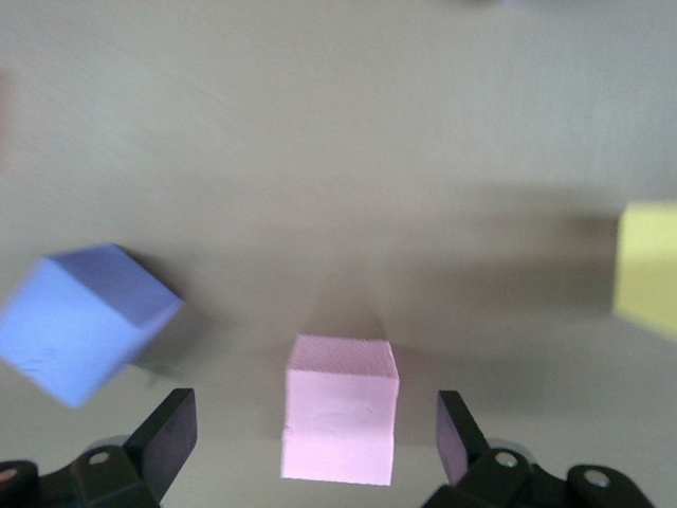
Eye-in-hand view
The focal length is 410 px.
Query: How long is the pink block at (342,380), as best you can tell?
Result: close to 0.080 m
